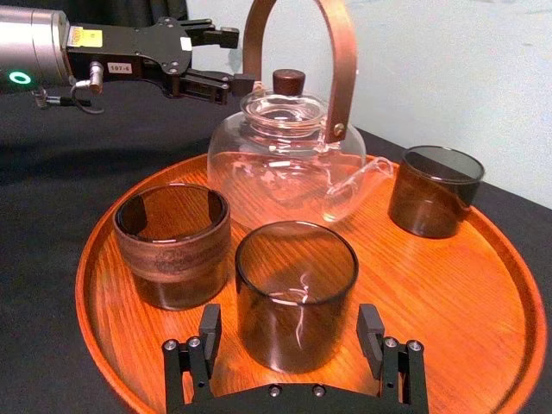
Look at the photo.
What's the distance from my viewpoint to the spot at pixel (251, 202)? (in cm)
Looks like 26.9 centimeters.
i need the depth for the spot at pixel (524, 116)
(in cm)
Its depth is about 35.9 centimeters.
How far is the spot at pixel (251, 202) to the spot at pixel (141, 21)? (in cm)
Straight line: 83.1 centimeters.
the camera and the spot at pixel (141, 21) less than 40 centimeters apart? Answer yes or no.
no
